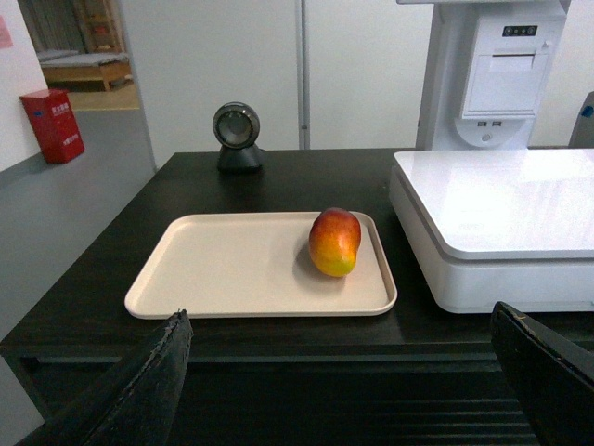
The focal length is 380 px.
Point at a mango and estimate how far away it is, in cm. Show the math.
Pixel: (335, 242)
Edge pixels: (309, 237), (358, 247)
Span in the image = sqrt((358 - 309)**2 + (247 - 237)**2) = 50 px
True span ~ 5.9 cm
Distance = focal length * true span / span in the image = 380 * 5.9 / 50 = 44.8 cm
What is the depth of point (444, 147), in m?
0.651
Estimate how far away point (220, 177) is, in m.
0.735
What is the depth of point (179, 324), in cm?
9.5
